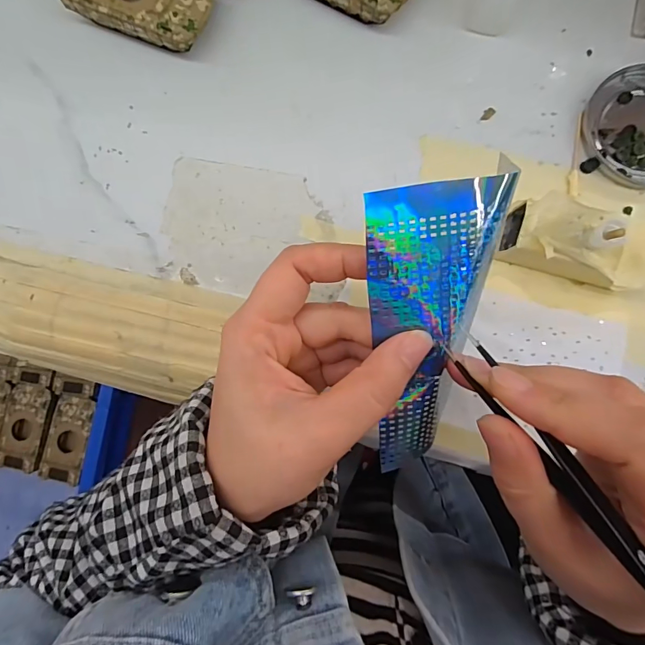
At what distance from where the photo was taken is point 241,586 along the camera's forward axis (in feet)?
0.603

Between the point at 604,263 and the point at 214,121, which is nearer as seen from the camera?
the point at 604,263

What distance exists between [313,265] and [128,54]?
23.3 centimetres

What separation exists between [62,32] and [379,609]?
41.3 cm

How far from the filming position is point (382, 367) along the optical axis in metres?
0.161

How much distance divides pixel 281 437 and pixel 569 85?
294mm

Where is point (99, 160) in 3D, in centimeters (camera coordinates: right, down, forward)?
(-15.5, -11.2, 26.8)

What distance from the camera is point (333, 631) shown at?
0.187 m

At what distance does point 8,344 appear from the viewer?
0.261 meters

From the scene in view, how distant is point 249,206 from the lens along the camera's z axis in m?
0.269

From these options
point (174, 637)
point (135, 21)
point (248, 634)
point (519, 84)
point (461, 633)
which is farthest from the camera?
point (519, 84)

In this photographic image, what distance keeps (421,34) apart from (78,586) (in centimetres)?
39.4

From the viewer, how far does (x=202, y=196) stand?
26.9 centimetres

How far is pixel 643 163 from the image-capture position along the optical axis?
0.279m

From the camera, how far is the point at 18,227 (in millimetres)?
262

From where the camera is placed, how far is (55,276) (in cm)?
25.8

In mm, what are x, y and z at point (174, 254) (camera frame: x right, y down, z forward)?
(-100, -46, 267)

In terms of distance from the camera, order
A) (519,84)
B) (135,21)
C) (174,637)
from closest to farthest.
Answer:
(174,637) → (135,21) → (519,84)

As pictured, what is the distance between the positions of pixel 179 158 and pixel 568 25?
27.8 cm

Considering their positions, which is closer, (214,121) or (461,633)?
(461,633)

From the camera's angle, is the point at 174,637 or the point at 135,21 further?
the point at 135,21

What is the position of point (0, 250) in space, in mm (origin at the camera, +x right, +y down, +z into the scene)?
(-219, -49, 260)

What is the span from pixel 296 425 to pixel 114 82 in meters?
0.271
